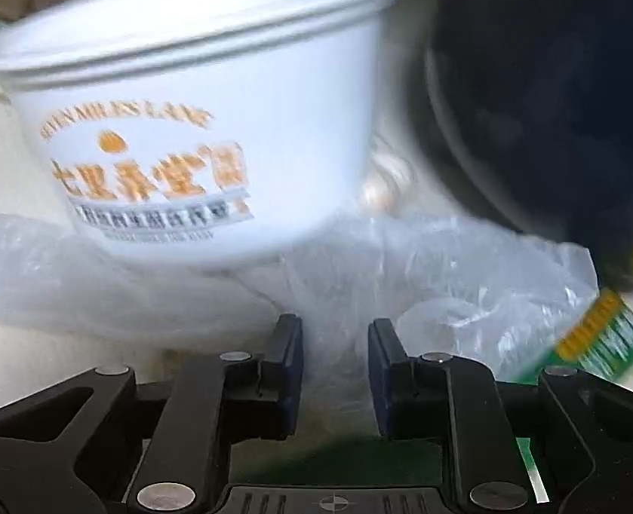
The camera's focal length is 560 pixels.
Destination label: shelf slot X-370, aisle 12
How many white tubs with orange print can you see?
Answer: I can see one white tub with orange print.
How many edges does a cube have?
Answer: A cube has twelve edges.
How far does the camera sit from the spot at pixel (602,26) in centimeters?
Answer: Maybe 17.3 cm.
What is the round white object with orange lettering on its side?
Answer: A takeout-style tub
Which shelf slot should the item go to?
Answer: Slot X-370
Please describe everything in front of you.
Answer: A white tub with orange printing stands at the upper left, with a large dark rounded object at the upper right. Crumpled clear plastic lies across the middle, and a green and yellow printed item is at the right edge. My two black gripper jaws are open in the foreground.
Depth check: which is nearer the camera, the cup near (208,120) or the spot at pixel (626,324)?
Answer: Should be the cup near (208,120).
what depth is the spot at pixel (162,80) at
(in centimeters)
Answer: Its depth is about 12.3 cm.
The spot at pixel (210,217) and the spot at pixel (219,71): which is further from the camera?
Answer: That would be the spot at pixel (210,217).
